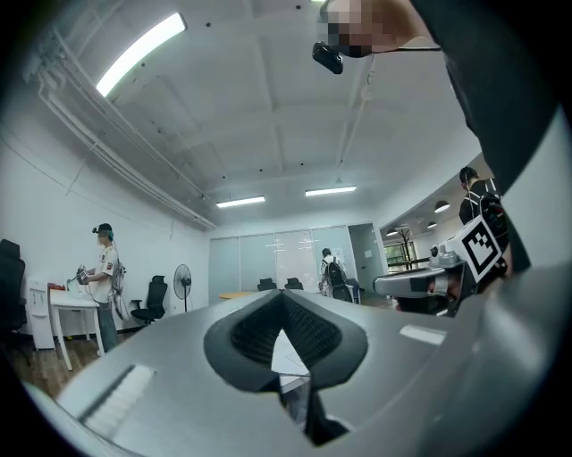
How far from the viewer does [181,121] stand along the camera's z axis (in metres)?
1.858

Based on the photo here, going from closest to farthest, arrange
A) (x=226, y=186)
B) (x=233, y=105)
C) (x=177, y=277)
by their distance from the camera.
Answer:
(x=233, y=105) → (x=177, y=277) → (x=226, y=186)

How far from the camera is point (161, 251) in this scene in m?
2.567

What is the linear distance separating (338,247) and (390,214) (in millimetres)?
1935

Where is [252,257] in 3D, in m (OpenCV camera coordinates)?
(-1.025, 0.956, 4.137)

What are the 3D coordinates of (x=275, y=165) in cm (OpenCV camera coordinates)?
(-25.2, -169.5, 349.1)

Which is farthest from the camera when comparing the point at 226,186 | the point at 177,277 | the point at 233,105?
the point at 226,186

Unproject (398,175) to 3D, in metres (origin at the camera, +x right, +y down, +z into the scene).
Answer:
(3.334, -1.537, 3.144)

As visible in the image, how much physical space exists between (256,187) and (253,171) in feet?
1.928

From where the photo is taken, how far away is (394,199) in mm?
3328

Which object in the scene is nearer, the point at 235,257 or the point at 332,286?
the point at 332,286

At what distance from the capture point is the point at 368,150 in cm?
307.3

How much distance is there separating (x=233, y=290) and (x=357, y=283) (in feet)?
11.537

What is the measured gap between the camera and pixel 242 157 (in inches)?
122.13

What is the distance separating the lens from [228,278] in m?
3.987

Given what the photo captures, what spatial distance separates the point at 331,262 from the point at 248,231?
294.1 centimetres

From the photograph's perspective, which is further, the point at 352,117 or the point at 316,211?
the point at 316,211

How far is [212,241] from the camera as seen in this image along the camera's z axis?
14.602 feet

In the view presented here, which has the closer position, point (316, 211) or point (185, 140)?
point (185, 140)

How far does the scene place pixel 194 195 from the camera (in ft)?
12.446

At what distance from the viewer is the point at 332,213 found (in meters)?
4.395

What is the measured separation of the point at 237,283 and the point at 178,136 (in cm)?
422.3

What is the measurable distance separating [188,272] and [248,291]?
1.826m
